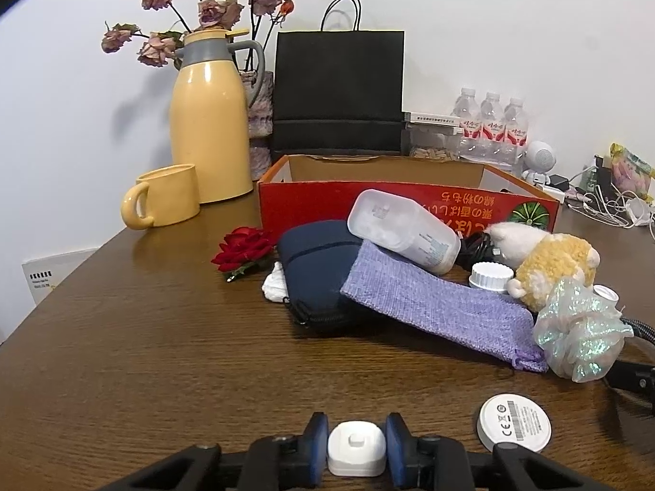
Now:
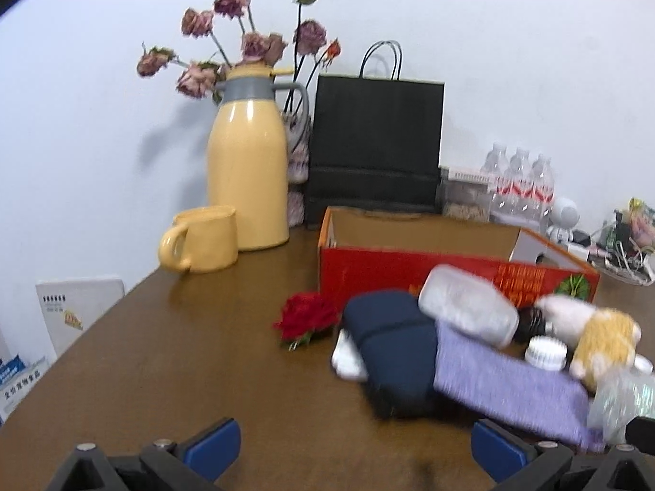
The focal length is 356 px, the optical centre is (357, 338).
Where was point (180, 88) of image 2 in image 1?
[141, 58]
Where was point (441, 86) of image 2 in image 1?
[401, 33]
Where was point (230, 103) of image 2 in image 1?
[188, 66]
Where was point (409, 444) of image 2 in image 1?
[324, 357]
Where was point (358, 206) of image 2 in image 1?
[323, 155]
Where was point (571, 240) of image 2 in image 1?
[548, 184]
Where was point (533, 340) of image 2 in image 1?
[477, 265]
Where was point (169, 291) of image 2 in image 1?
[133, 247]
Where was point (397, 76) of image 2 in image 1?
[357, 27]
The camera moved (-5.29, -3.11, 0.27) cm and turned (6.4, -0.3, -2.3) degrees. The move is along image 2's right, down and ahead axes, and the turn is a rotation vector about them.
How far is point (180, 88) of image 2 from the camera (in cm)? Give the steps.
Same point in image 1: (141, 58)
Lens distortion: too large to triangulate
Estimated depth ≈ 43.9 cm
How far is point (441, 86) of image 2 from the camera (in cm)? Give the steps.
Same point in image 1: (401, 33)
Lens distortion: too large to triangulate
Estimated depth ≈ 54.4 cm
